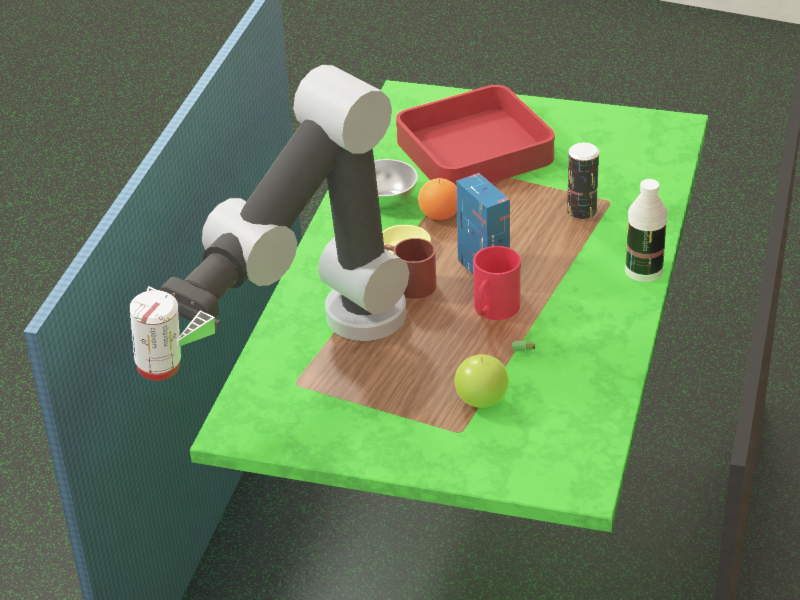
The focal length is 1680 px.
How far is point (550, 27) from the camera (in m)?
5.003
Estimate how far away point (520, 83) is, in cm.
475.6
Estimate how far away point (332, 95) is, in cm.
248.8
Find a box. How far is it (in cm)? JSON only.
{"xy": [480, 218], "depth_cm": 278.3}
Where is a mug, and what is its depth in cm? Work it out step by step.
Location: (497, 282)
Endpoints: (497, 246), (497, 319)
Apparent size = 319 - 246 = 73 px
True size ≈ 12.1 cm
Depth = focal length * true size / apparent size = 1680 * 12.1 / 73 = 278.5 cm
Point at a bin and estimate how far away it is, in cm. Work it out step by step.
Location: (475, 136)
Endpoints: (409, 157), (541, 119)
Apparent size = sqrt((541 - 409)^2 + (157 - 119)^2) = 137 px
True size ≈ 26.0 cm
Depth = focal length * true size / apparent size = 1680 * 26.0 / 137 = 318.8 cm
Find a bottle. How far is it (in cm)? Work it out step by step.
Location: (646, 234)
Endpoints: (628, 229), (665, 231)
Apparent size = sqrt((665 - 628)^2 + (231 - 229)^2) = 37 px
True size ≈ 6.1 cm
Depth = focal length * true size / apparent size = 1680 * 6.1 / 37 = 277.0 cm
